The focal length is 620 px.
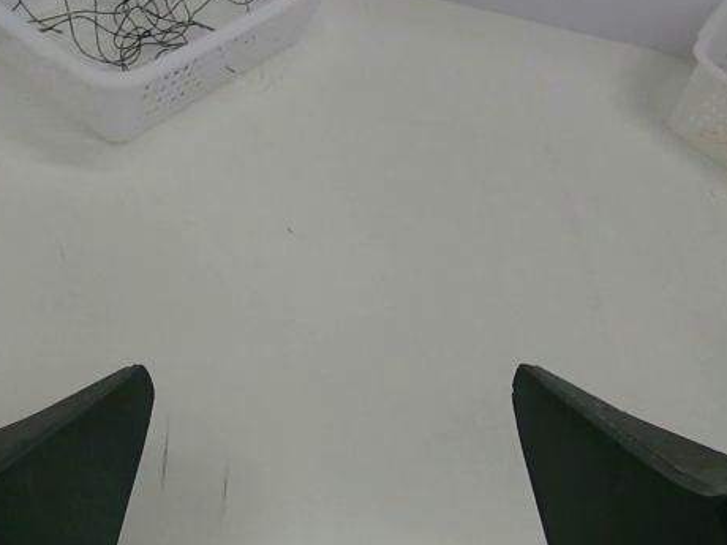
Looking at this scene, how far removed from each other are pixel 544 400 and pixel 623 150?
0.709m

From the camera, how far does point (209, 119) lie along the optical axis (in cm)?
59.6

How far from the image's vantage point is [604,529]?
0.097 meters

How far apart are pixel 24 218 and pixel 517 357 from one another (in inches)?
16.79

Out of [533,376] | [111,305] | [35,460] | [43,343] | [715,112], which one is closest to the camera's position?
[35,460]

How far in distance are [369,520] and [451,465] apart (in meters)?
0.080

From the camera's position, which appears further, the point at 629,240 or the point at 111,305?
the point at 629,240

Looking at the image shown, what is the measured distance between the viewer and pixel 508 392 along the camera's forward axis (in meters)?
0.513

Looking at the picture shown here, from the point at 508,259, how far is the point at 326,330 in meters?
0.207

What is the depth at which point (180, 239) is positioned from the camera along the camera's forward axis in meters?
0.505

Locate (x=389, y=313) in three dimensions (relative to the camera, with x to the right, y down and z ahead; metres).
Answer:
(0.019, 0.036, 0.524)

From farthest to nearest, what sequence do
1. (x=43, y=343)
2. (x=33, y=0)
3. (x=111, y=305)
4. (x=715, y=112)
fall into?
(x=715, y=112), (x=33, y=0), (x=111, y=305), (x=43, y=343)

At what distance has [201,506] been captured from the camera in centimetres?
39.3

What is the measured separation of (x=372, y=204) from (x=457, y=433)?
0.757ft

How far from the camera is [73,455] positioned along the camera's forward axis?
9.9 centimetres

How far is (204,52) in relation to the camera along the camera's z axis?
1.651ft

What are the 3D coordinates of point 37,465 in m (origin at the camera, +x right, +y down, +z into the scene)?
(-0.049, 0.029, 0.087)

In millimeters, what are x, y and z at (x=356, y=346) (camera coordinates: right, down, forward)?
(-9, 61, 495)

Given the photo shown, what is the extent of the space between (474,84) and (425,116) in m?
0.103

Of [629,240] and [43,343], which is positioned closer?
[43,343]

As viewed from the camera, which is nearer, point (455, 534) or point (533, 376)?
point (533, 376)

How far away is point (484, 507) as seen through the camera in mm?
450

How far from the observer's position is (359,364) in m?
0.487
